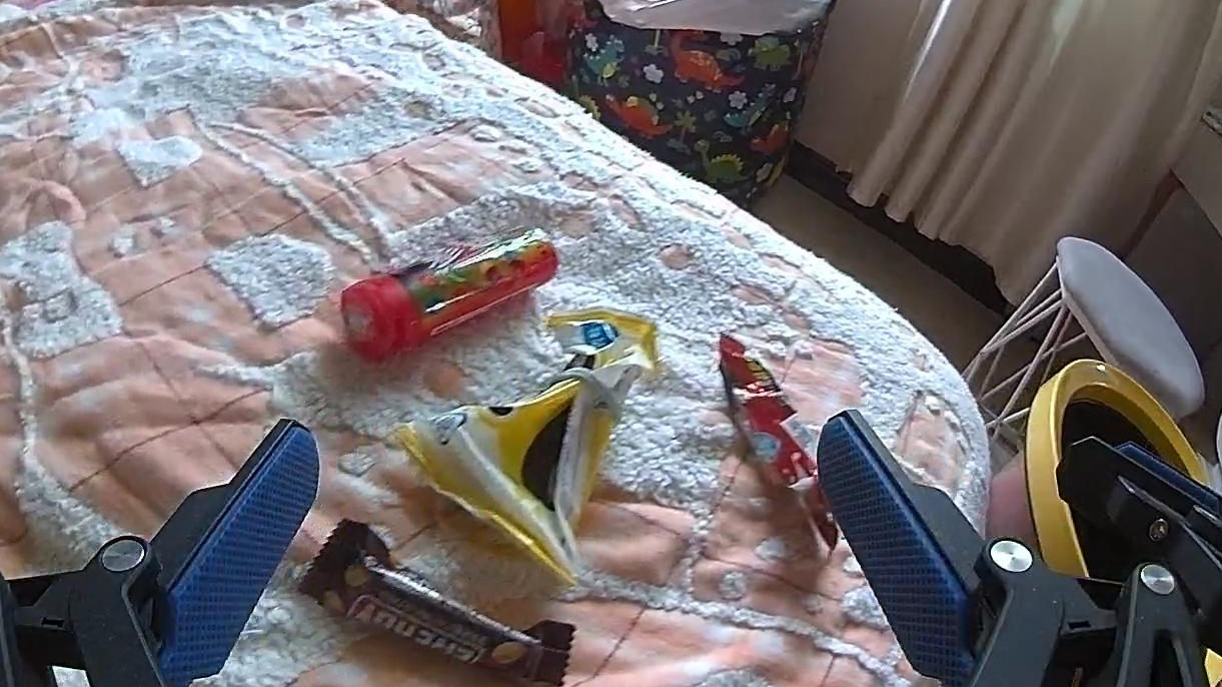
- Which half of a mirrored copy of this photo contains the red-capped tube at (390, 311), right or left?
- Right
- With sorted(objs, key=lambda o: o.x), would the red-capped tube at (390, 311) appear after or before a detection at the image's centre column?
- Before
